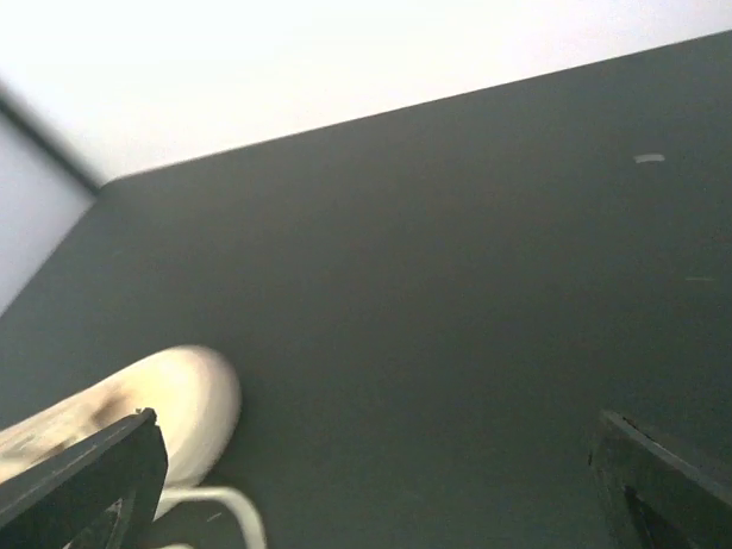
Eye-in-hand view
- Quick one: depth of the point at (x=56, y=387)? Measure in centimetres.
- Approximately 47.6 centimetres
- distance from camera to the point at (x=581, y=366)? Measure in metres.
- Approximately 0.263 metres
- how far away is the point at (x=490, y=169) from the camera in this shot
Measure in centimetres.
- Approximately 39.8 centimetres
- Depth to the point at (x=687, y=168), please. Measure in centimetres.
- Approximately 31.4 centimetres
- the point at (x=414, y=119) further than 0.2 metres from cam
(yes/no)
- Yes
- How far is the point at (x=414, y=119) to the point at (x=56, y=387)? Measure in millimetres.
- Approximately 469 millimetres
